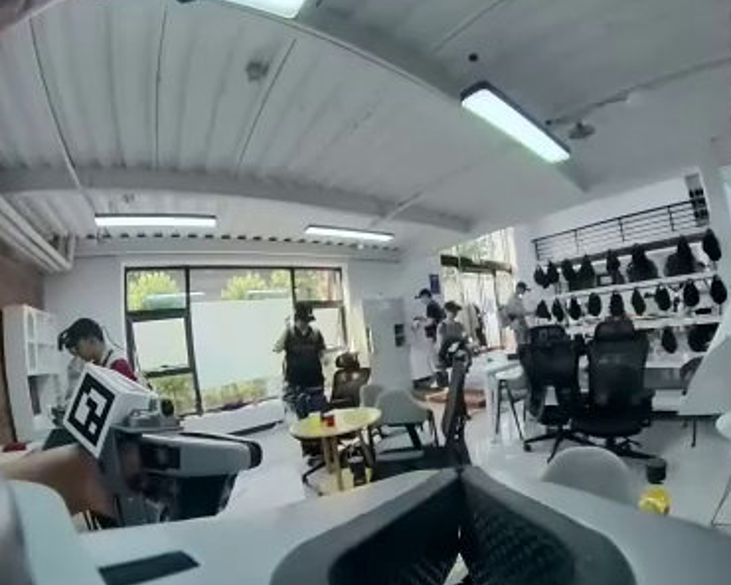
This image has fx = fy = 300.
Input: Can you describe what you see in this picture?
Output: You are looking across a bright workshop-like room with several people in caps, office chairs, a small round table, big windows and shelves lined with dark hanging items.
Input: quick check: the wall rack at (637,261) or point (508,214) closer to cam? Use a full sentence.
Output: In the comparison between the wall rack at (637,261) and point (508,214), the closer to the camera is the wall rack at (637,261).
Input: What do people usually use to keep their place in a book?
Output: A bookmark
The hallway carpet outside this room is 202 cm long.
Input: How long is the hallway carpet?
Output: The hallway carpet is 202 cm long.
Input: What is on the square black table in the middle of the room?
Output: The table in the middle of the room is actually round with a pale yellow top, and it has small red and yellow items on it.
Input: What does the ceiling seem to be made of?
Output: It seems to be made of corrugated metal sheets painted white.
